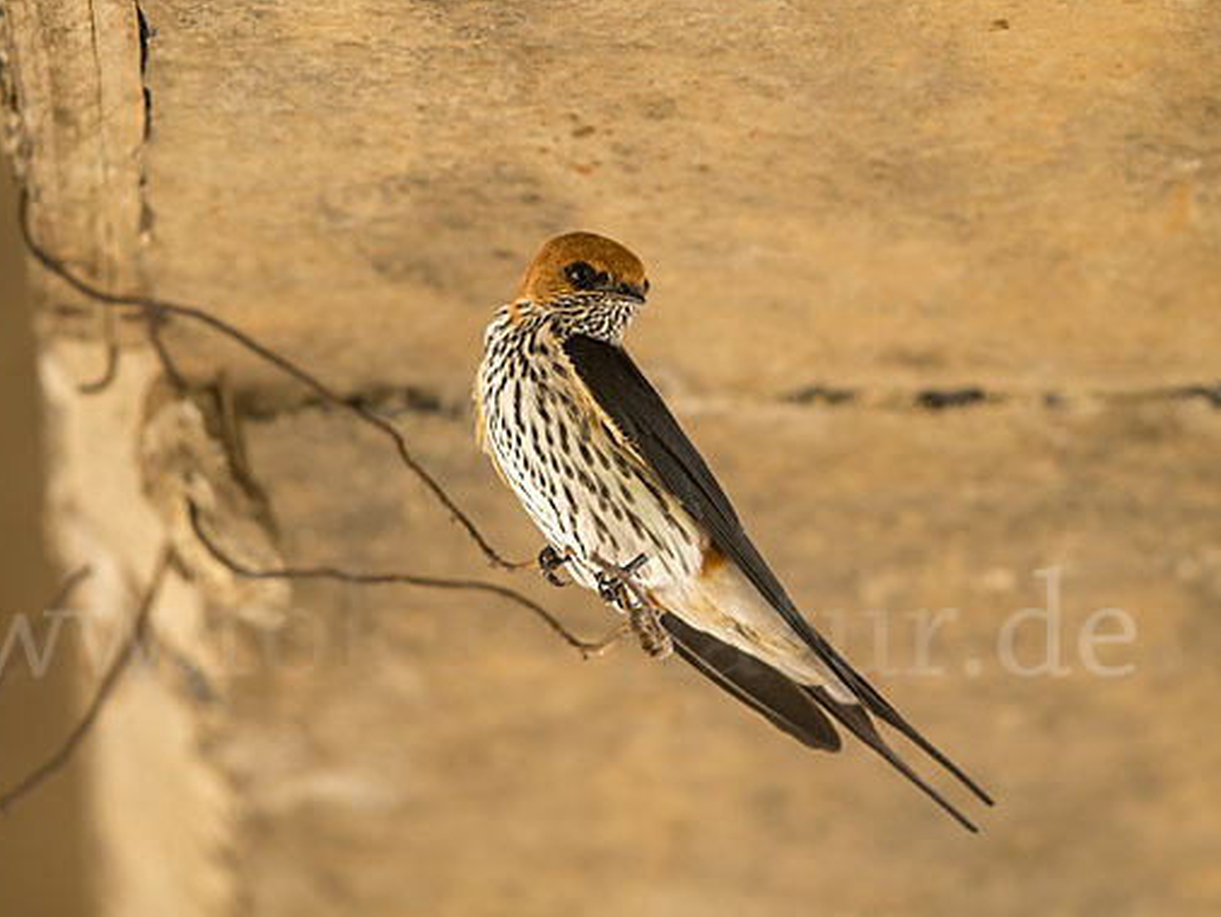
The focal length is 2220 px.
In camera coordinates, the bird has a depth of 435mm.
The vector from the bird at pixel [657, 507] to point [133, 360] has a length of 197mm.
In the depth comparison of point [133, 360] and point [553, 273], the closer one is point [553, 273].
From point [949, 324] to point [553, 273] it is 160mm.
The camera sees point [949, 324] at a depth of 553mm.
